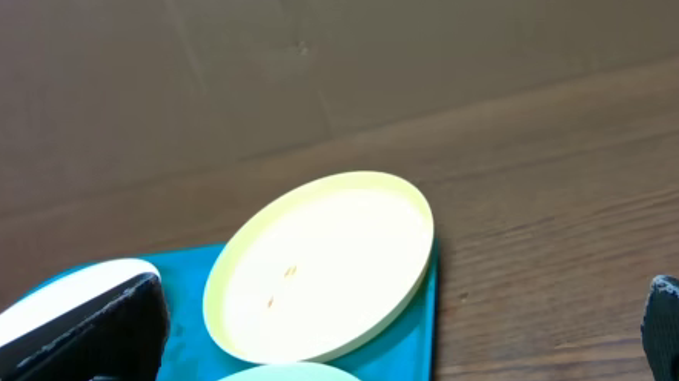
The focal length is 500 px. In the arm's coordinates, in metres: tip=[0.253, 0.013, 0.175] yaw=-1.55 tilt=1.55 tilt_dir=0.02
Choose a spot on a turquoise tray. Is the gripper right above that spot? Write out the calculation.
Turquoise tray: pixel (387, 361)
Spot straight below the gripper: below the picture
Gap right in the picture ≈ -0.064 m
Gap up in the picture ≈ 0.144 m
Picture right, in the arm's axes = (cos(yaw), sin(yaw)) = (cos(-1.55), sin(-1.55)) = (0.021, -1.000)
Picture up, in the arm's axes = (-sin(yaw), cos(yaw)) = (1.000, 0.021)
Move = gap right * picture right + gap up * picture up = -0.064 * (0.021, -1.000) + 0.144 * (1.000, 0.021) = (0.143, 0.067) m
Target = tip + move = (0.253, 0.013) + (0.143, 0.067) = (0.396, 0.080) m
Distance to move = sqrt(0.143^2 + 0.067^2) = 0.158 m
Lined up (within 0.02 m)? 0.158 >= 0.02, so no
